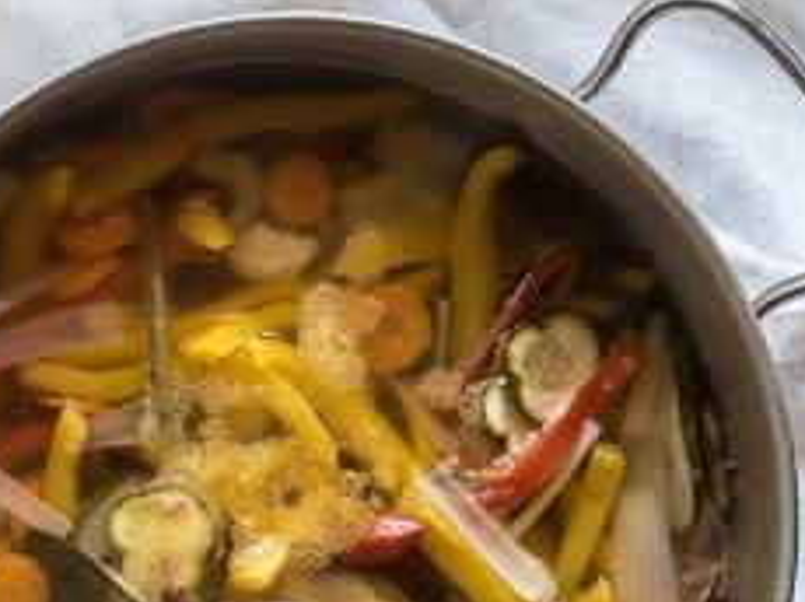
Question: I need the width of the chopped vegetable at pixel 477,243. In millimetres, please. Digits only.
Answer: 12

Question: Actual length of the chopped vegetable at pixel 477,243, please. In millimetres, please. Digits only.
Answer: 54

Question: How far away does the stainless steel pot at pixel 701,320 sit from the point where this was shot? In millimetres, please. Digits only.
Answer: 837

